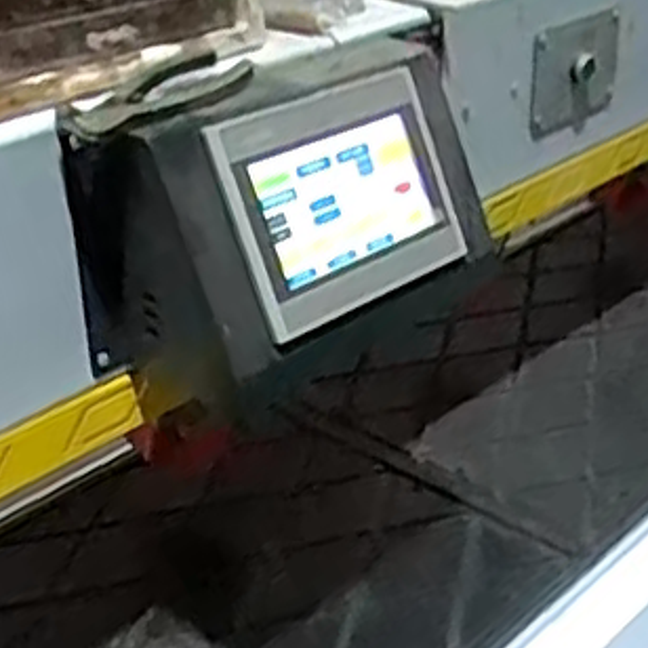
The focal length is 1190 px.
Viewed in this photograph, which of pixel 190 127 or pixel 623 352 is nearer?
pixel 190 127

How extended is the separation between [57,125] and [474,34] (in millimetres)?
413

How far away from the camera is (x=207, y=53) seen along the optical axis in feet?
2.739

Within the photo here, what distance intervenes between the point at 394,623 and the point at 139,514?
271 millimetres

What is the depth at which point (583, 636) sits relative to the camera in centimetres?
110.3

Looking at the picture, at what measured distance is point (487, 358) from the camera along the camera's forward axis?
4.752ft

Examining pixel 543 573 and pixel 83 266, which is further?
pixel 543 573

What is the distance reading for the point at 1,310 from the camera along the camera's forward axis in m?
0.782

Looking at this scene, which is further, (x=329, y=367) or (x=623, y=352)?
(x=623, y=352)

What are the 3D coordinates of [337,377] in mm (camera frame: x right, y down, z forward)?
(15, 57, 1258)

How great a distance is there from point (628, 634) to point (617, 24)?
1.977 ft

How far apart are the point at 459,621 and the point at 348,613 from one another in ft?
0.315

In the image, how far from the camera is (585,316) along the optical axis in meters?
1.478

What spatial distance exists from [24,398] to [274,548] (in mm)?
403

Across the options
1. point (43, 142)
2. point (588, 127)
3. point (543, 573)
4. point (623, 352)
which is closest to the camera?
point (43, 142)

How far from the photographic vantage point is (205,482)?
1.165 metres

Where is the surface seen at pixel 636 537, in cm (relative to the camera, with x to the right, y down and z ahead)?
(31.1, 21.3, 118.2)

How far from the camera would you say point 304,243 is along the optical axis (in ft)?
2.673

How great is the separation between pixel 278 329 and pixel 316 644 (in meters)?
0.346

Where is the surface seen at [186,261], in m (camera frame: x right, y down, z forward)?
(-0.088, -0.040, 0.765)

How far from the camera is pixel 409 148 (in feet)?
2.868

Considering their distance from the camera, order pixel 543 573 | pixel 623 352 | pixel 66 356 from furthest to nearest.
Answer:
pixel 623 352
pixel 543 573
pixel 66 356

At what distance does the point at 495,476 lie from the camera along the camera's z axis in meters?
1.193
